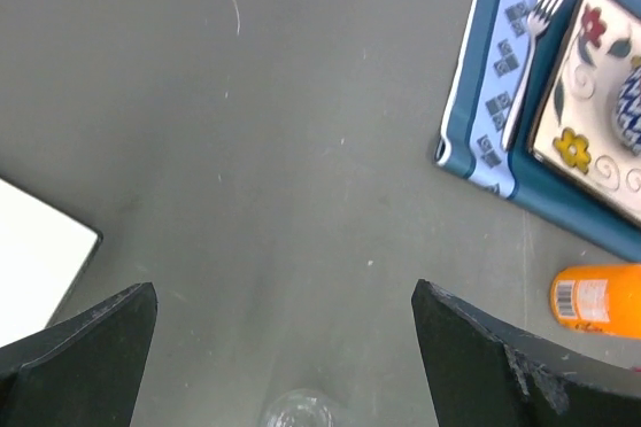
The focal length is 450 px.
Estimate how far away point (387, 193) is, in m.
0.393
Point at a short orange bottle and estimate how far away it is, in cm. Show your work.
Pixel: (593, 297)
Endpoints: (595, 265), (595, 332)
Apparent size = 332 - 265 = 67 px
Physical size ≈ 5.9 cm
Depth = focal length · physical size / apparent size = 450 · 5.9 / 67 = 39.6 cm
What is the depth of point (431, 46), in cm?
42.2
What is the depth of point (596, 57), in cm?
46.1
